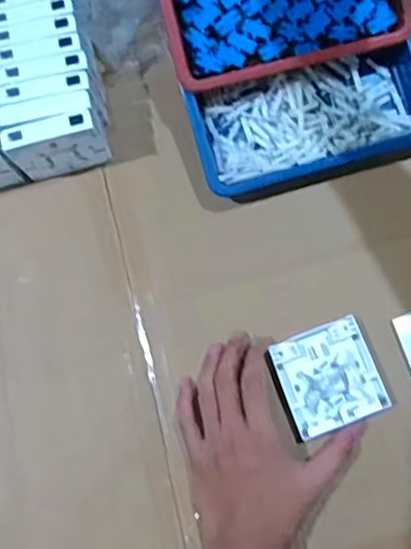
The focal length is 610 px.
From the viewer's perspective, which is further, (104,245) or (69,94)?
(104,245)

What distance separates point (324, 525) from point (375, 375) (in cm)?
13.7

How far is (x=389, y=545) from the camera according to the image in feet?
1.798

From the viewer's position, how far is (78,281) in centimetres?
61.8

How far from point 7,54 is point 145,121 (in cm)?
15.0

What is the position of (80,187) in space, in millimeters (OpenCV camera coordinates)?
(-130, -93, 634)

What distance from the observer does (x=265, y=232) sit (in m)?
0.613

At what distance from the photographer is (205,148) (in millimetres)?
586

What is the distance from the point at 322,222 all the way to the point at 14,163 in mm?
309

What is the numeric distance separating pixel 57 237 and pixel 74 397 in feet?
0.519

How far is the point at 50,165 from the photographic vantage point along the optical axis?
606 mm

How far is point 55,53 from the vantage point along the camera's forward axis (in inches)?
22.33

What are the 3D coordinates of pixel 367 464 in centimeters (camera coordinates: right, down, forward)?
(14.9, 17.1, 57.4)

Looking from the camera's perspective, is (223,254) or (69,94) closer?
(69,94)

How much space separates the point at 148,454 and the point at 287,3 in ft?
1.476

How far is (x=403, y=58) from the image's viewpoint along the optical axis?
594 millimetres

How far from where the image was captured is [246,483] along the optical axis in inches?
20.54

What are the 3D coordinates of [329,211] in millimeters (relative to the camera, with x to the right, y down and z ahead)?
(125, -64, 601)

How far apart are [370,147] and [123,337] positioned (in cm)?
30.5

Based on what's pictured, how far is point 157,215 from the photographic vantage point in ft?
2.044
